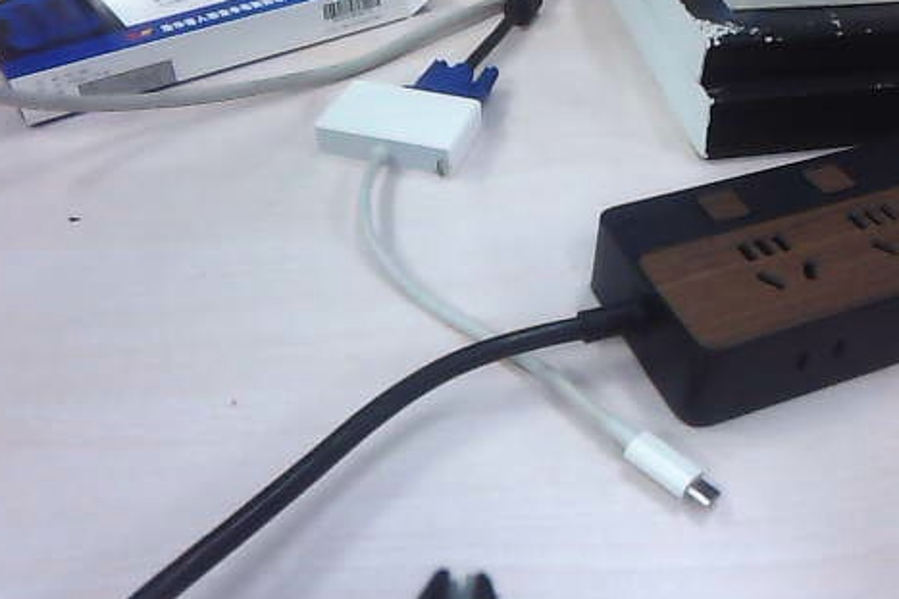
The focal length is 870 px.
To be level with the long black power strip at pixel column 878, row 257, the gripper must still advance 16.9 cm.
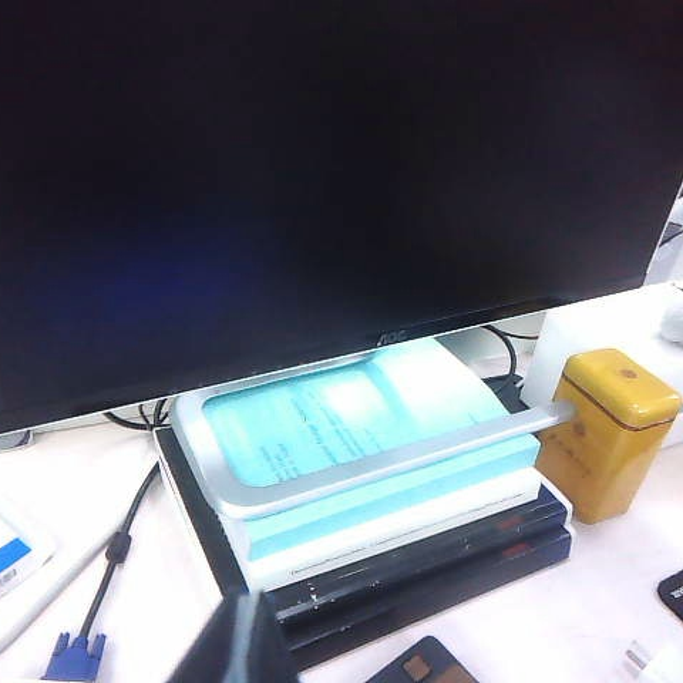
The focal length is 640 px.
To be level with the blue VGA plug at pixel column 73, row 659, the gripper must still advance 20.8 cm.
